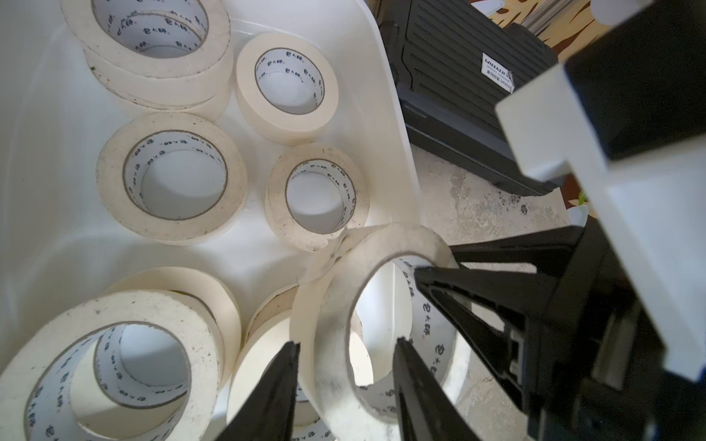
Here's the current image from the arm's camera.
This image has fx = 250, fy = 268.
Please estimate the fingertips' distance from the larger-looking roll near x=359, y=412. In cm, please. Tell me briefly. -> Roughly 3.9 centimeters.
Sideways, where's the art tape near x=312, y=158 compared to the fingertips, in cm? Tell me briefly. -> Should be 4.2 centimeters to the left.
How far forward must the end effector still travel before its fingertips draw level with the art tape near x=312, y=158, in cm? Tell me briefly. -> The art tape near x=312, y=158: 21.2 centimeters.
